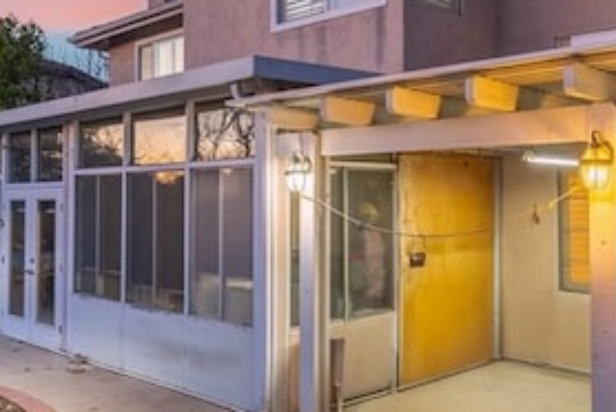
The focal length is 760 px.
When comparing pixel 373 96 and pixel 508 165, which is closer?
pixel 373 96

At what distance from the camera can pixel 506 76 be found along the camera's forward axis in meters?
4.58

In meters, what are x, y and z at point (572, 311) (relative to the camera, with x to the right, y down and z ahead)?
(2.99, 1.17, 8.61)

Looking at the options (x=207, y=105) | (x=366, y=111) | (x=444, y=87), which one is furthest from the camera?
(x=207, y=105)

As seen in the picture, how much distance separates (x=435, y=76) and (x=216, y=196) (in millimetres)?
3526

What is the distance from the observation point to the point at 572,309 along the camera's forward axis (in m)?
8.61

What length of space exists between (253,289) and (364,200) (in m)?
1.40

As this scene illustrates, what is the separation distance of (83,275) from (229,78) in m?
4.33

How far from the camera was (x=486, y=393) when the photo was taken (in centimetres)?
790

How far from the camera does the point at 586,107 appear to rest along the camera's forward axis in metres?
4.62

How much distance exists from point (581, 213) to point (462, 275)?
1518 millimetres

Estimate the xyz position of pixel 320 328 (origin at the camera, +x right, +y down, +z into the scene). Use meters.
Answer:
(0.11, 1.03, 6.66)

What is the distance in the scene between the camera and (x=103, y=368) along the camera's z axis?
368 inches

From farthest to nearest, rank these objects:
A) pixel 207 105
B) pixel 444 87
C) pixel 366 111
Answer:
pixel 207 105 → pixel 366 111 → pixel 444 87

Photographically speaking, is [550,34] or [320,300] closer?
[320,300]

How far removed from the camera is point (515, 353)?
9208 millimetres

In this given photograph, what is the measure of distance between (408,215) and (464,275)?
1.31m

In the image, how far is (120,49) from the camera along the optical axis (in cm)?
1562

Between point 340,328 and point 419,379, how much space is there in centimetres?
138

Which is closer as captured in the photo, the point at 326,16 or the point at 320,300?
the point at 320,300

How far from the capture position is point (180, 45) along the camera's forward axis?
14.1 m

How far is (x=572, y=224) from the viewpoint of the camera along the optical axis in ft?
28.2

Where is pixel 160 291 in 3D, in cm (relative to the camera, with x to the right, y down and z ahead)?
(-160, 91, 855)
